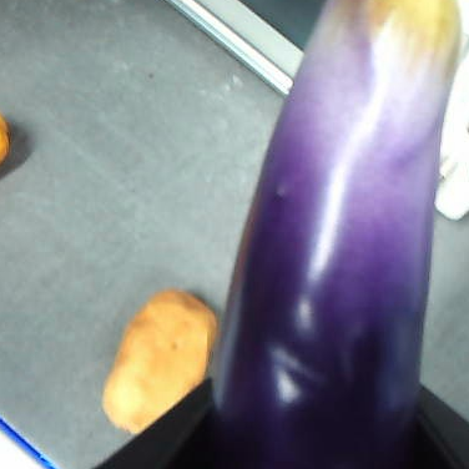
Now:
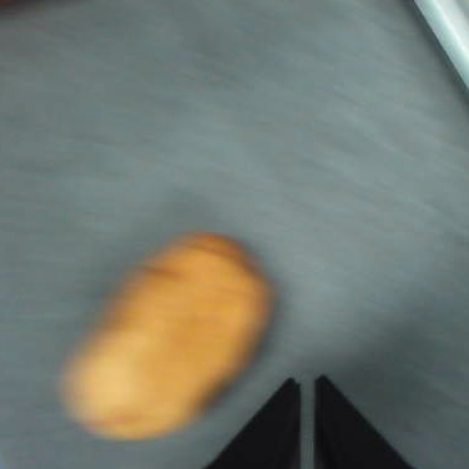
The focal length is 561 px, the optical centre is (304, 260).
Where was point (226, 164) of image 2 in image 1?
[177, 239]
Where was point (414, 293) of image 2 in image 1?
hidden
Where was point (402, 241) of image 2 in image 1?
hidden
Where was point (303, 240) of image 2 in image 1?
hidden
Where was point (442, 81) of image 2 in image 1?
hidden
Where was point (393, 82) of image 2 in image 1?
hidden
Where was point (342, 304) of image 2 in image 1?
hidden
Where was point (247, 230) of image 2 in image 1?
[203, 280]
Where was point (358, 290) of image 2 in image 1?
hidden
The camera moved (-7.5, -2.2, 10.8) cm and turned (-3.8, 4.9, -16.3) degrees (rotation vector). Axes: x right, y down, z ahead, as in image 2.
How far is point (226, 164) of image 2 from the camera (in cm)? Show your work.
Match in image 1: (177, 239)
Lens distortion: small
Without the rotation = (177, 239) rotated by (3.8, -4.9, 16.3) degrees = (142, 158)
Shift in x = 142 − 226 = -84 px
Pixels from centre = 142 − 304 = -162 px
Depth = (focal length × move right − pixels from centre × move ahead) ÷ shift = (561 × (-7.5) − (-162) × 10.8) ÷ (-84) = (-4207.5 − (-1749.6)) ÷ (-84) = -2457.9 ÷ (-84) = 29.3 cm
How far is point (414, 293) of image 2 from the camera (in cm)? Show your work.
Match in image 1: hidden, so can't triangulate
Depth by eye ≈ 31.5 cm
